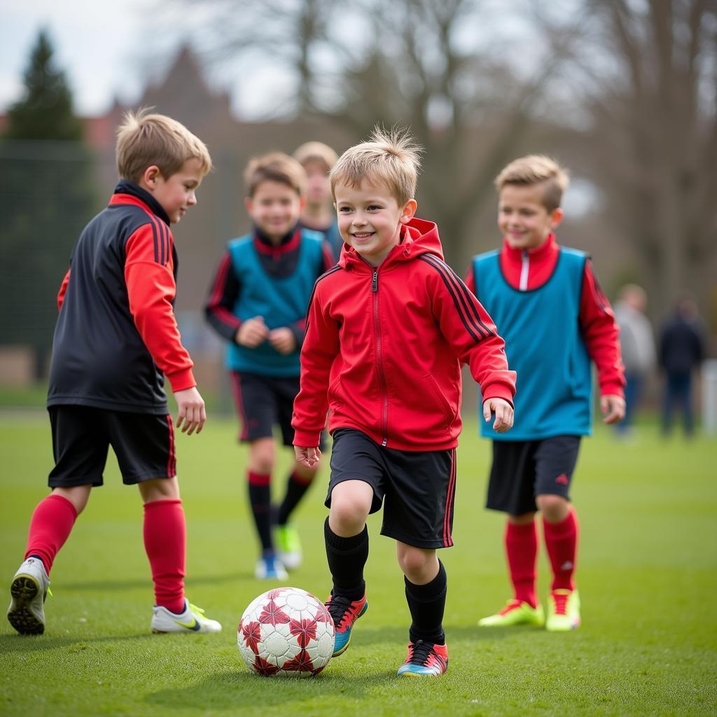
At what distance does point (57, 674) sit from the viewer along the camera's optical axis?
11.0 ft

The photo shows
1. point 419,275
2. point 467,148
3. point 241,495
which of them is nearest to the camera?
point 419,275

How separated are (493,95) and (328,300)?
23260mm

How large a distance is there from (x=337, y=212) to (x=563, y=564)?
2.18 metres

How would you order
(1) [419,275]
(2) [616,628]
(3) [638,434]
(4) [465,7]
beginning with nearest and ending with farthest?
(1) [419,275] < (2) [616,628] < (3) [638,434] < (4) [465,7]

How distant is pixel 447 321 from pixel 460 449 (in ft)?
35.8

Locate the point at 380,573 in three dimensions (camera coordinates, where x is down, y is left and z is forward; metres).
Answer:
(1.26, -0.13, 6.02)

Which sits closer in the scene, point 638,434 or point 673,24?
point 638,434

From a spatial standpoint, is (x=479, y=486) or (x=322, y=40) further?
(x=322, y=40)

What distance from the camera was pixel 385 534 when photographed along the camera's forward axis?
11.8ft

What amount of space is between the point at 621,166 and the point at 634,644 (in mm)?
26551

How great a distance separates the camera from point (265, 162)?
19.6 ft

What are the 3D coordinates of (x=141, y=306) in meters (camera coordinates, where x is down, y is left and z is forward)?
(-0.20, 0.82, 3.86)

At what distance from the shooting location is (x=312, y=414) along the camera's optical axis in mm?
3721

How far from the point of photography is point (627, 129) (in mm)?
26875

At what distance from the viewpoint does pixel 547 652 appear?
13.7 ft

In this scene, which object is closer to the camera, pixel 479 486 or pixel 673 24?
pixel 479 486

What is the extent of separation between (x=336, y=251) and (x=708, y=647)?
3222mm

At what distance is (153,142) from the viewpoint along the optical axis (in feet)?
13.7

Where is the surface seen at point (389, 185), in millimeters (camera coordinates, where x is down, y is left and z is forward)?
(-606, -109, 3586)

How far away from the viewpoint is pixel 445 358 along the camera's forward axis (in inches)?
145

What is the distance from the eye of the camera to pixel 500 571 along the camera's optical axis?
6.21 metres

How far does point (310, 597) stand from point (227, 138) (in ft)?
112
